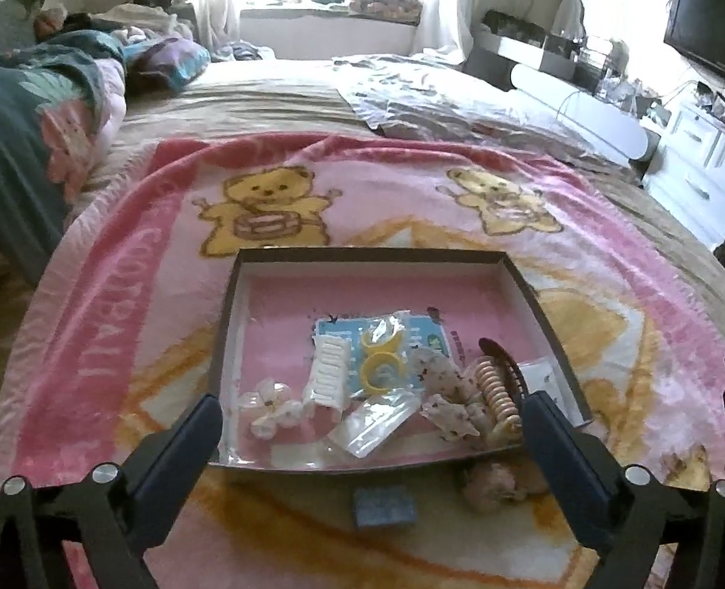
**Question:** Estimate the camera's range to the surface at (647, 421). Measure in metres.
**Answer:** 0.294 m

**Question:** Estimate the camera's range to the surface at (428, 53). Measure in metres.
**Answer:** 2.259 m

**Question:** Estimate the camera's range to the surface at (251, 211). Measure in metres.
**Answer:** 0.476 m

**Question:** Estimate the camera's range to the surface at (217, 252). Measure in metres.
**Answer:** 0.411 m

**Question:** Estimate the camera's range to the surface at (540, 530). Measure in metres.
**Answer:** 0.220 m

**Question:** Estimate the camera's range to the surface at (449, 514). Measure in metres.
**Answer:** 0.232 m

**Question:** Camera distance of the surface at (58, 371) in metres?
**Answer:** 0.269 m

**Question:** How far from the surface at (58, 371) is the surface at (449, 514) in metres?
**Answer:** 0.374 m

